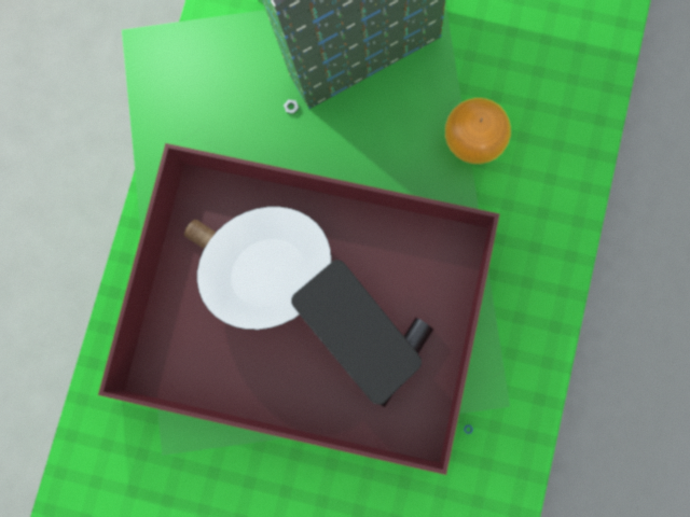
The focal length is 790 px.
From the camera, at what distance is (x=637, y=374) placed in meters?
1.25

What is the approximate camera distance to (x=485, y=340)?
3.138ft

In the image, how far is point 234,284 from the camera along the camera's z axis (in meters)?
0.94

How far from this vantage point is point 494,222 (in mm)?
901

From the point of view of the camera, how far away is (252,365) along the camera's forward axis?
0.97 m

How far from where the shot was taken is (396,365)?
2.961ft

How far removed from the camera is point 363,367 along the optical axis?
891 mm

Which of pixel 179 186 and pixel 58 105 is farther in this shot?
pixel 58 105

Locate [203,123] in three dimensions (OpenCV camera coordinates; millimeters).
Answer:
(-181, -173, 1020)

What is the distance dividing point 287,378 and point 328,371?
0.166ft

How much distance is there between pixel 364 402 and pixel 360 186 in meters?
0.26

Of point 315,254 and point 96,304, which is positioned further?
point 96,304

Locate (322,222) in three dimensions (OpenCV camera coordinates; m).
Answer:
(-0.027, -0.045, 0.988)

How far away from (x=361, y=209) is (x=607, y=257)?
0.86 metres

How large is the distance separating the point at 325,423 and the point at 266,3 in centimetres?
48.3

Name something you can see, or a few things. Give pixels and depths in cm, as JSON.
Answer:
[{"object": "phone", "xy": [356, 331], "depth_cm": 89.4}, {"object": "plate", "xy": [261, 266], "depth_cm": 94.6}]

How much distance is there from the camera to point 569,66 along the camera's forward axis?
100.1cm
